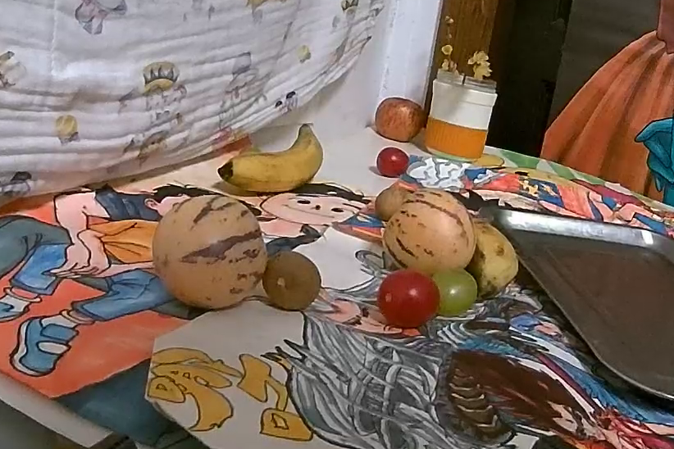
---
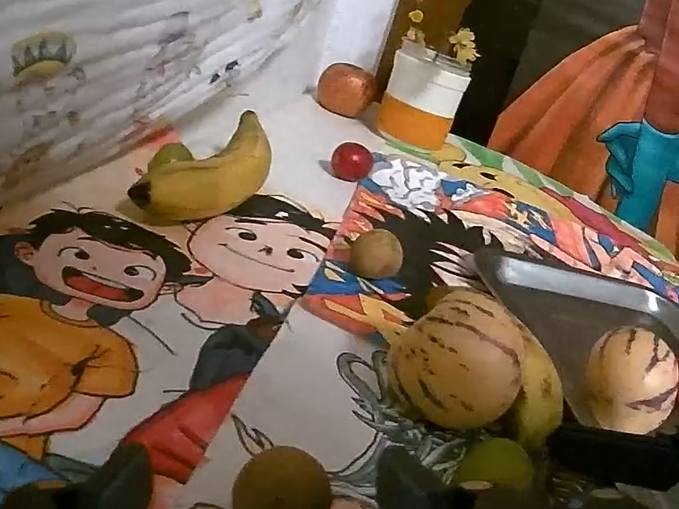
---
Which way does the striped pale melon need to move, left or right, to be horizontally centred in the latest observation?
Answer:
left
